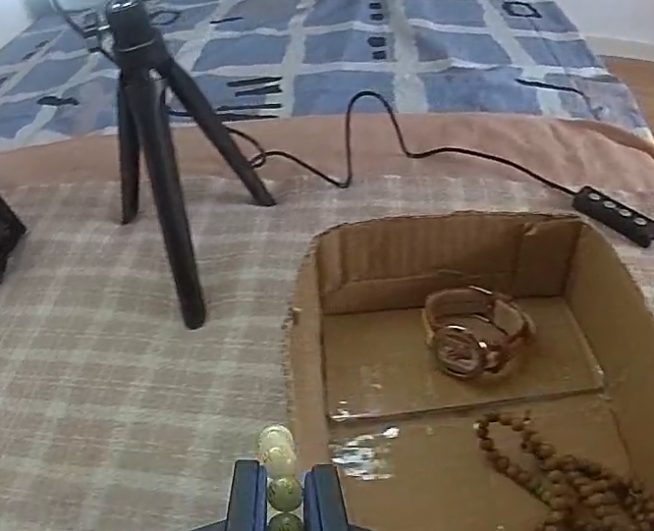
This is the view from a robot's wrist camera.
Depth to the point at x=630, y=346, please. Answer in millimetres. I'd say 282 millimetres.
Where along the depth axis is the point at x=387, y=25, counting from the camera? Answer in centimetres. Its depth is about 81.0 centimetres.
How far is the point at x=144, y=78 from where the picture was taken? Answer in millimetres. 333 millimetres.
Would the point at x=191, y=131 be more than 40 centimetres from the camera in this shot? Yep
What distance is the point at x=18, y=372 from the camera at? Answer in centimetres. It's 34.5 centimetres away.
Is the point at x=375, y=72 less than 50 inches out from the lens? Yep
